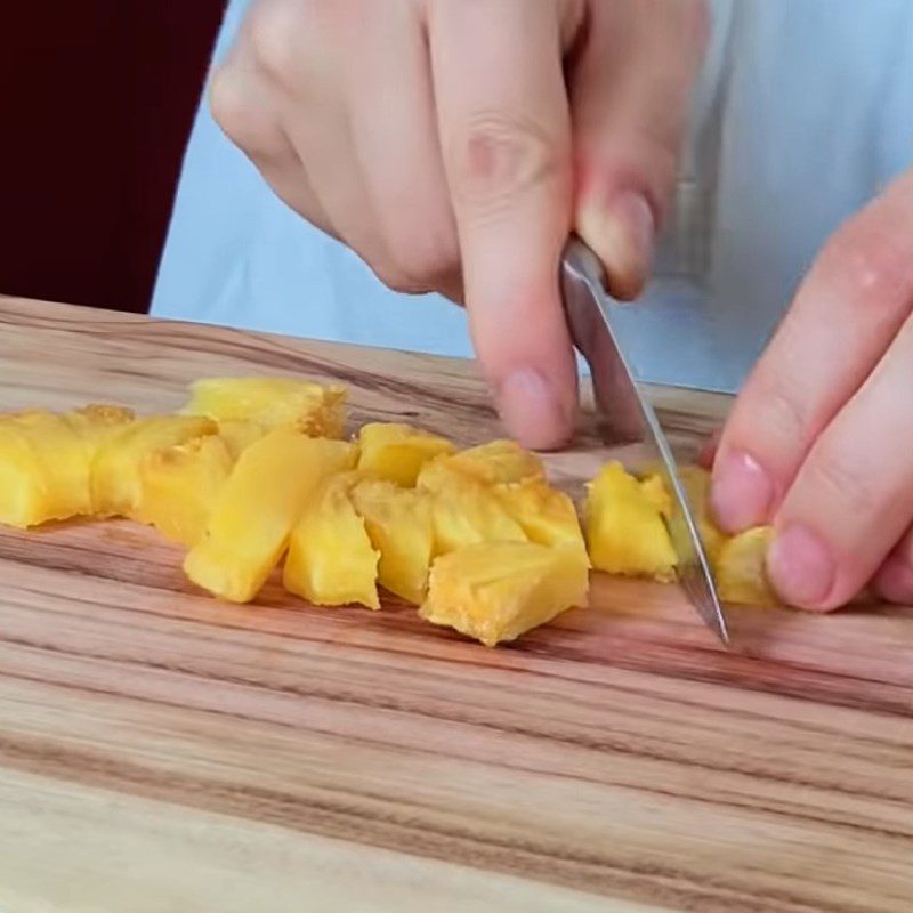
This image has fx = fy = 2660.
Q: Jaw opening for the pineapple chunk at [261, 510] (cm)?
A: 1.4
